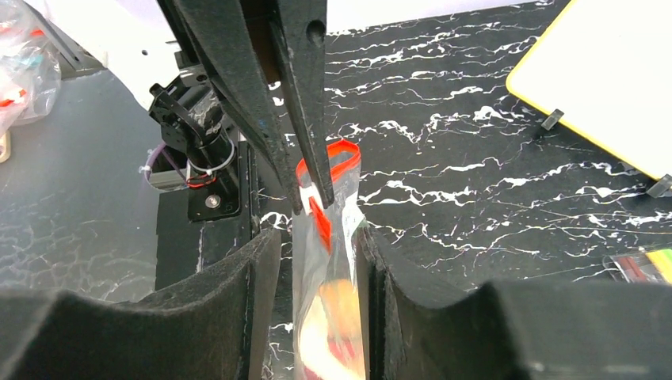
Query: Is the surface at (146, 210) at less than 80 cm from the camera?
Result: Yep
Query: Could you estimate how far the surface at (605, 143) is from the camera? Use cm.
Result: 44.3 cm
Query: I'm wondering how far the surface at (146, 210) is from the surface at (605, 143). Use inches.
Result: 24.2 in
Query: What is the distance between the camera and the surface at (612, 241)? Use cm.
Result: 40.6 cm
